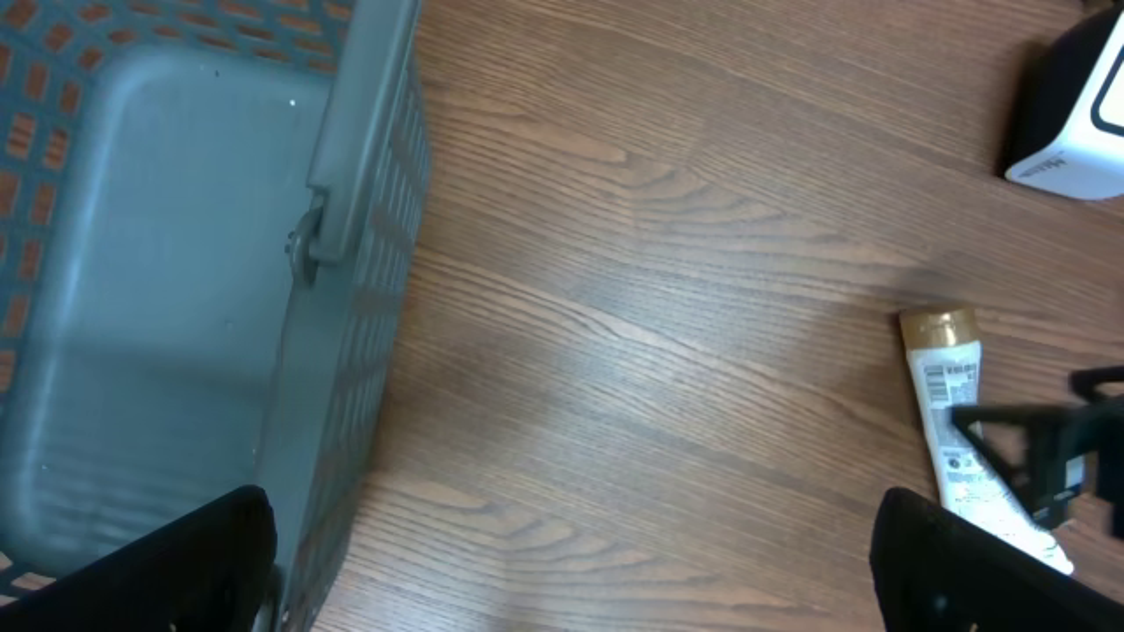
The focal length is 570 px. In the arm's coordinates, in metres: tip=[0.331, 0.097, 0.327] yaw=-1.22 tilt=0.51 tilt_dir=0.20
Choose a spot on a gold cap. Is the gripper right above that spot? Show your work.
Gold cap: pixel (938, 325)
Where the gripper would land: (525, 382)
Error right in the image ≈ 0.304 m
Error up in the image ≈ 0.045 m
Image right, in the arm's axes = (cos(yaw), sin(yaw)) = (cos(-1.22), sin(-1.22)) = (0.344, -0.939)
Image up, in the arm's axes = (-sin(yaw), cos(yaw)) = (0.939, 0.344)
Move = error right × image right + error up × image up = 0.304 × (0.344, -0.939) + 0.045 × (0.939, 0.344) = (0.147, -0.270) m
Target = tip + move = (0.331, 0.097) + (0.147, -0.270) = (0.478, -0.173) m
Length of the move = √(0.147² + (-0.270)²) = 0.307 m
Lined up (within 0.02 m)? 0.307 ≥ 0.02, so no
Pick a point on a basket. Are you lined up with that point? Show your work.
Basket: pixel (216, 150)
Where the gripper would land: (525, 382)
Error right in the image ≈ -0.223 m
Error up in the image ≈ 0.165 m
Image right, in the arm's axes = (cos(yaw), sin(yaw)) = (cos(-1.22), sin(-1.22)) = (0.344, -0.939)
Image up, in the arm's axes = (-sin(yaw), cos(yaw)) = (0.939, 0.344)
Move = error right × image right + error up × image up = -0.223 × (0.344, -0.939) + 0.165 × (0.939, 0.344) = (0.078, 0.266) m
Target = tip + move = (0.331, 0.097) + (0.078, 0.266) = (0.409, 0.363) m
Length of the move = √(0.078² + 0.266²) = 0.277 m
Lined up (within 0.02 m)? 0.277 ≥ 0.02, so no
